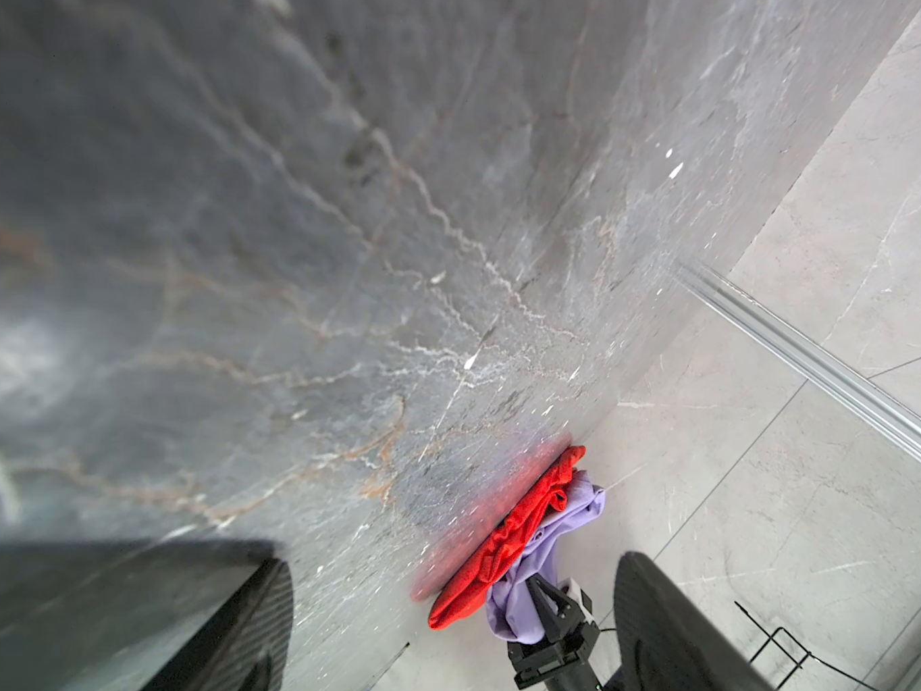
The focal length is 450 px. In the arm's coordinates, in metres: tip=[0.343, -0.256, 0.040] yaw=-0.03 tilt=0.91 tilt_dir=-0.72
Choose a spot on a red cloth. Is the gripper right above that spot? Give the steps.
Red cloth: pixel (461, 599)
Spot straight below the gripper: (364, 486)
Offset right in the picture: about 0.032 m
Offset up in the picture: about -0.440 m
Picture right, in the arm's axes = (cos(yaw), sin(yaw)) = (cos(-0.03), sin(-0.03)) = (1.000, -0.030)
Picture up, in the arm's axes = (-sin(yaw), cos(yaw)) = (0.030, 1.000)
Move = offset right * picture right + offset up * picture up = 0.032 * (1.000, -0.030) + (-0.440) * (0.030, 1.000) = (0.019, -0.441) m
Goal = tip + move = (0.343, -0.256) + (0.019, -0.441) = (0.362, -0.697) m
Length of the move = sqrt(0.019^2 + (-0.441)^2) = 0.441 m
Lined up (within 0.02 m)? 0.441 >= 0.02, so no
